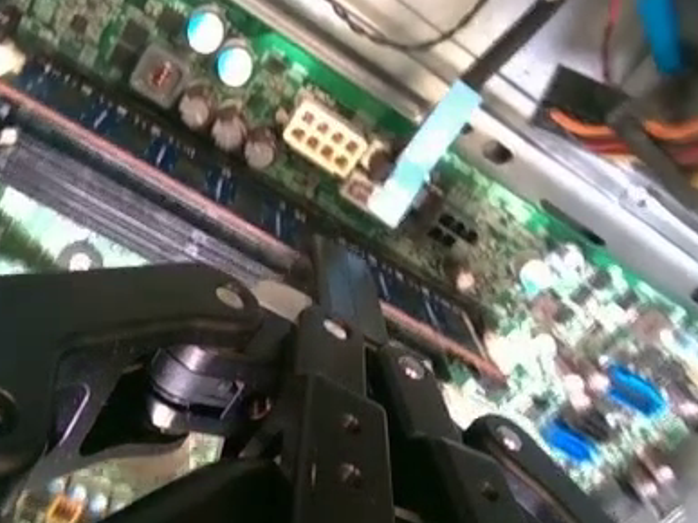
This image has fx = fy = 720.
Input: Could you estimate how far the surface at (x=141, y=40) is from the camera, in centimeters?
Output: 16.6 centimeters
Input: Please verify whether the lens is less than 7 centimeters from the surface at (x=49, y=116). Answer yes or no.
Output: no
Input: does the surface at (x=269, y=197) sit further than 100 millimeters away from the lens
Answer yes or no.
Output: yes
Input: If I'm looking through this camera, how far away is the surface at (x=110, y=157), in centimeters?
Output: 15.0 centimeters
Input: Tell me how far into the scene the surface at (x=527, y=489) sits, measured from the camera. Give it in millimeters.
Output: 106 millimeters
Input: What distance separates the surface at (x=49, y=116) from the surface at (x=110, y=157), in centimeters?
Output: 1.5 centimeters
